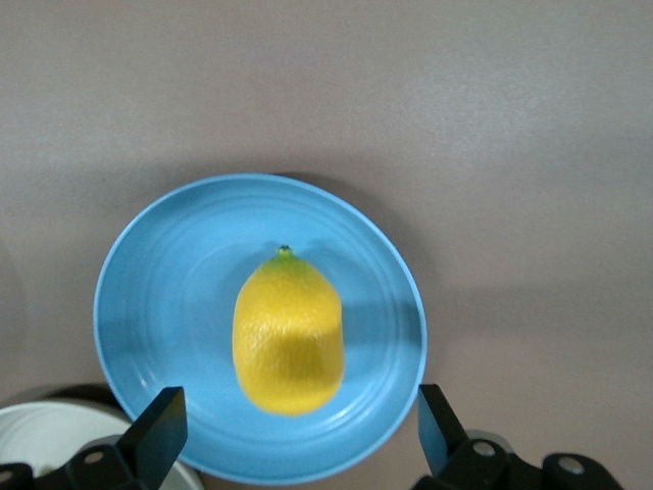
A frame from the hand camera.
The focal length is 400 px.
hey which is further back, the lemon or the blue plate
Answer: the blue plate
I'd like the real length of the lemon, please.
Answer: 3 in
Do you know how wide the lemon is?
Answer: 2 in
